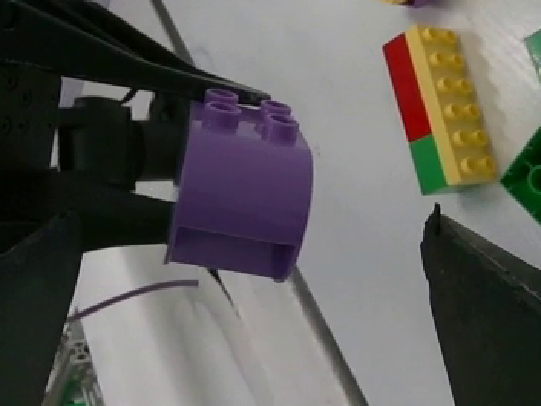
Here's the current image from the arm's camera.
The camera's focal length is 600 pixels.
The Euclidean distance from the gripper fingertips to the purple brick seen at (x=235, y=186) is 1.1 centimeters.
